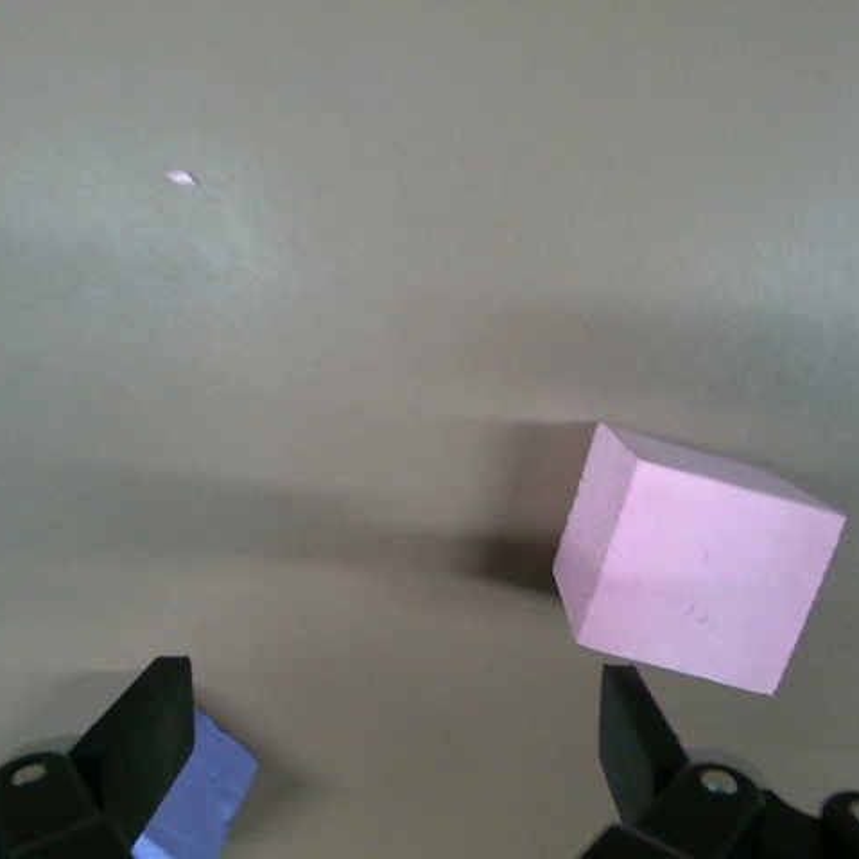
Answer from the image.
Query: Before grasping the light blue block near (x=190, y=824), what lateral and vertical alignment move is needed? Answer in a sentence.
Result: Shift it 76 mm to the left and 78 mm down.
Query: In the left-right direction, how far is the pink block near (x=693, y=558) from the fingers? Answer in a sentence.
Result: That's 83 mm to the right.
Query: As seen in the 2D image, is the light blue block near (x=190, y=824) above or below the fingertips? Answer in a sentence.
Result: The light blue block near (x=190, y=824) appears below the fingertips in the 2D image.
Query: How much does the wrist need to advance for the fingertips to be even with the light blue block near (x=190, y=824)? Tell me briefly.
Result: 67 mm along the approach axis.
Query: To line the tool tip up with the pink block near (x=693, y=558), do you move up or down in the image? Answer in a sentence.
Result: Go up.
